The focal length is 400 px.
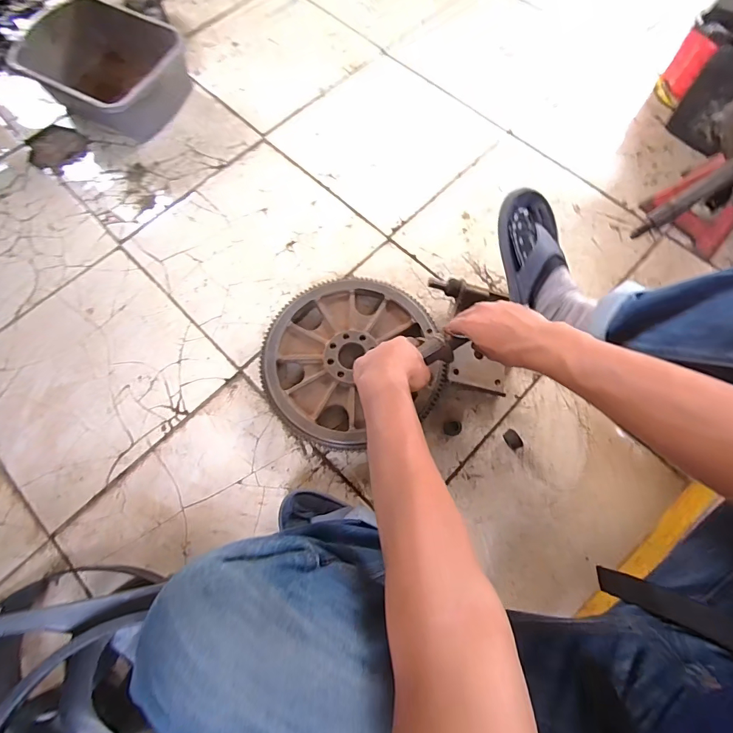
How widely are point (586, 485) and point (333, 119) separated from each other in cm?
94.8

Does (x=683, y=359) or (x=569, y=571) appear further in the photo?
(x=569, y=571)

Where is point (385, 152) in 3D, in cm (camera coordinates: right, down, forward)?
(4.3, -49.0, 92.4)

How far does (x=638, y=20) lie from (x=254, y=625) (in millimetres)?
1556

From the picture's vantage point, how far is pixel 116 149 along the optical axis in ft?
3.060

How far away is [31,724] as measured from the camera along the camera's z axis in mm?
525

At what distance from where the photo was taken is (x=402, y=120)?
0.959m

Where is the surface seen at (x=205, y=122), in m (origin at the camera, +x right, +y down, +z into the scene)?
(-0.377, -0.569, 0.940)

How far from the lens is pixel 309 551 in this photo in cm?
30.1

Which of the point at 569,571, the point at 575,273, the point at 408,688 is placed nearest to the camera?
the point at 408,688

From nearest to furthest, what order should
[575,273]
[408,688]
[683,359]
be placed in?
[408,688] → [683,359] → [575,273]

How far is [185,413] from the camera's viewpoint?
735mm

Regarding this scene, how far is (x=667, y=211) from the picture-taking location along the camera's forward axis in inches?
22.91

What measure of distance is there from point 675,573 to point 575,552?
27.3 centimetres

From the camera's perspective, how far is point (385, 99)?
0.976 metres

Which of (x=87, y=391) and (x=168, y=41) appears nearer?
(x=87, y=391)

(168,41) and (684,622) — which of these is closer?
(684,622)

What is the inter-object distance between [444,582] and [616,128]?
43.87 inches

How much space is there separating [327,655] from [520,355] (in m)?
0.306

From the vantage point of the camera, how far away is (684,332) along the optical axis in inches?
15.32

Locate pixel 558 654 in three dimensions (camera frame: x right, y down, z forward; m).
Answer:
(0.154, 0.232, 0.324)

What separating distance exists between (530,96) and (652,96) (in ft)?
0.961

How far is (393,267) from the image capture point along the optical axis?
825 mm
